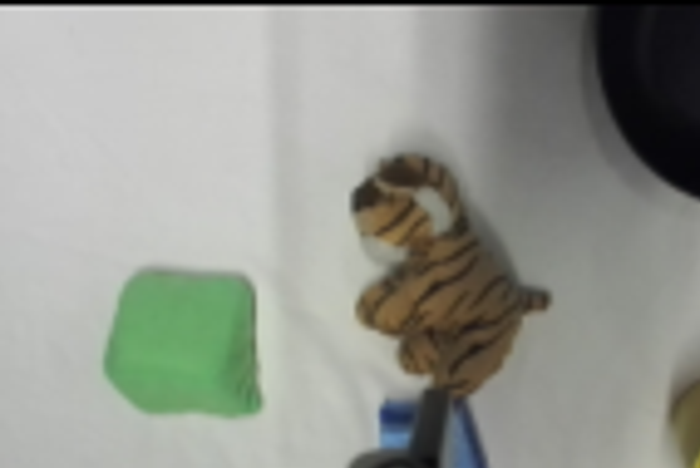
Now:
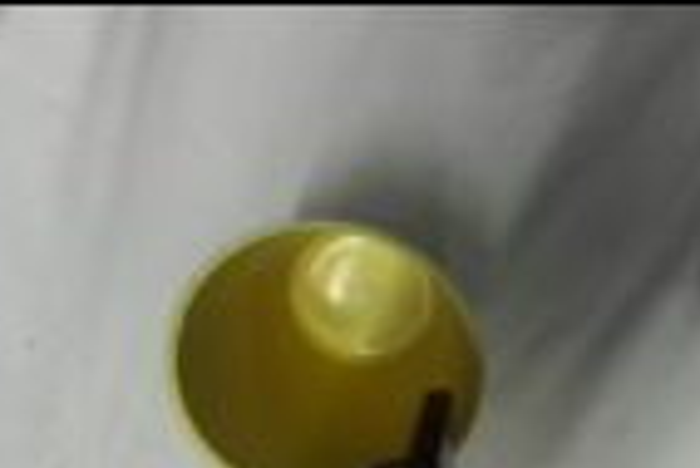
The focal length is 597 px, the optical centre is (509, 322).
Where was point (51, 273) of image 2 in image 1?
[552, 452]
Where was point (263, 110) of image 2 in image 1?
[637, 344]
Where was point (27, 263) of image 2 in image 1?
[540, 451]
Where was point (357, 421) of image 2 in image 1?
out of view
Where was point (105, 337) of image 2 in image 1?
out of view
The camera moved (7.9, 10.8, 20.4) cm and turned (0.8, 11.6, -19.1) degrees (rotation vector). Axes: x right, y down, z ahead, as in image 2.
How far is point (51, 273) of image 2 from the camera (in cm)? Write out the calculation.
In image 1: (552, 452)
Lens distortion: small
Corrected for the turn = (552, 452) rotated by (-0.8, -11.6, 19.1) degrees = (385, 449)
Disparity in x = 385 - 51 = 334 px
Pixels from centre = 385 - 509 = -124 px
Depth = (focal length * move right - pixels from centre * move ahead) / disparity = (597 * 7.9 - (-124) * 20.4) / 334 = (4716.3 - (-2529.6)) / 334 = 7245.9 / 334 = 21.7 cm
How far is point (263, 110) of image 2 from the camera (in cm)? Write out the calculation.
In image 1: (637, 344)
Lens distortion: small
Corrected for the turn = (637, 344) rotated by (-0.8, -11.6, 19.1) degrees = (501, 372)
Disparity in y = 372 - 110 = 262 px
Pixels from centre = 372 - 322 = 50 px
Depth = (focal length * move down - pixels from centre * move ahead) / disparity = (597 * 10.8 - 50 * 20.4) / 262 = (6447.6 - 1020) / 262 = 5427.6 / 262 = 20.7 cm
